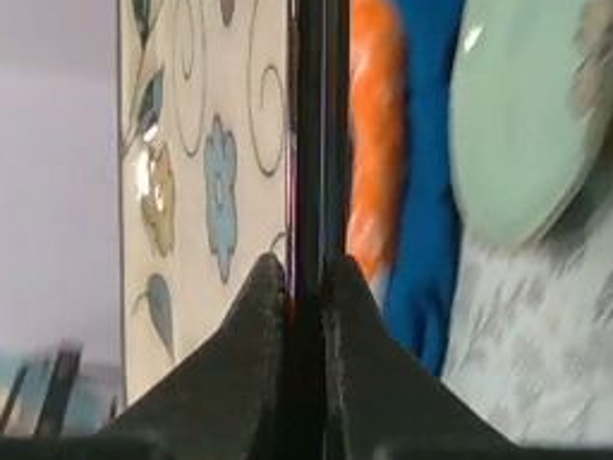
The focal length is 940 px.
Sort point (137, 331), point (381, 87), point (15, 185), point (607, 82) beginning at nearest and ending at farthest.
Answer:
point (137, 331), point (607, 82), point (381, 87), point (15, 185)

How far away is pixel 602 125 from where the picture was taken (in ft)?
1.246

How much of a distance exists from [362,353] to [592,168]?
34.3cm

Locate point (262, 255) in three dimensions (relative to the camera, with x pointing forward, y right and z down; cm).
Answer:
(14.3, -0.7, 0.4)

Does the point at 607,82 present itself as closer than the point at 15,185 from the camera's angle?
Yes

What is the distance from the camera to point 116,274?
984mm

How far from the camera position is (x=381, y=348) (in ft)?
0.342

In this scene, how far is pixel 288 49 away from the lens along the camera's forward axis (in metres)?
0.127

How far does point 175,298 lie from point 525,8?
332 mm

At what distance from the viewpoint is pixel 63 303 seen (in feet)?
3.179

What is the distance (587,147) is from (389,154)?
0.714 ft

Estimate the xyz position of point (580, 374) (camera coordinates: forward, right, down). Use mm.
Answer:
(415, 120, 63)

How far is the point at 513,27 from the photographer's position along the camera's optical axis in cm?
49.8

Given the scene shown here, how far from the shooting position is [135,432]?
80mm

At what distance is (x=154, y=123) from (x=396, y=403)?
6.35 inches

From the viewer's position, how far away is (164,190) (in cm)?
22.8

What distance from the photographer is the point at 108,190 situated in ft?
3.274

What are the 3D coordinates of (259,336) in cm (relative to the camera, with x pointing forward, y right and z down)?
(10.9, -0.5, 1.2)

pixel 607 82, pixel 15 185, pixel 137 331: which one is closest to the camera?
pixel 137 331

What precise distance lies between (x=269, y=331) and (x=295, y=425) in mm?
16

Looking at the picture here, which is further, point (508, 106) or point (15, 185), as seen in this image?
point (15, 185)

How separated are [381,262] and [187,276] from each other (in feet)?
1.314

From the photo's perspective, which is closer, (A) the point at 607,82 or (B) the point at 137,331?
(B) the point at 137,331
